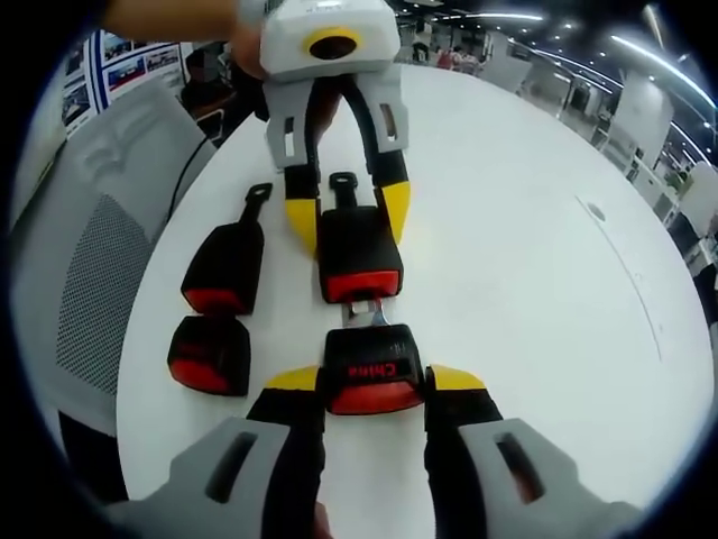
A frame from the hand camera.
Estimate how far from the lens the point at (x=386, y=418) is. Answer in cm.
~12 centimeters
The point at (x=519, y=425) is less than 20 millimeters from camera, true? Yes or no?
no
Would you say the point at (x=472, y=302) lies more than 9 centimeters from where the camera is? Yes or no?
yes
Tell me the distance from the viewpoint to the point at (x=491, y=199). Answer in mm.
~239 millimeters
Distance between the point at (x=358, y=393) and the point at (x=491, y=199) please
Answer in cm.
~24 centimeters
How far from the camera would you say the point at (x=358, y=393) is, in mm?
~104 millimeters
